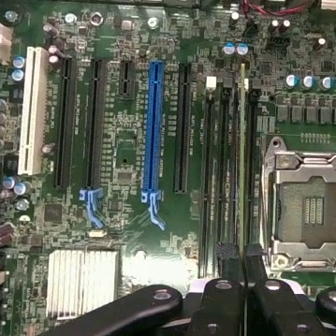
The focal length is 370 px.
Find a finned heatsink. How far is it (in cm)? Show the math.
Location: (83, 284)
Opposite edges: (47, 284), (117, 284)
Size in the image = 117 - 47 = 70 px
Physical size ≈ 4.6 cm
Distance from the camera = focal length · physical size / size in the image = 370 · 4.6 / 70 = 24.3 cm
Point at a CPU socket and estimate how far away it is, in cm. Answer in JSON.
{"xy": [312, 209], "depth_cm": 26.1}
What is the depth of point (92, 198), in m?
0.241
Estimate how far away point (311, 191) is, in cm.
26.1
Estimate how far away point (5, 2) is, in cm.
26.0
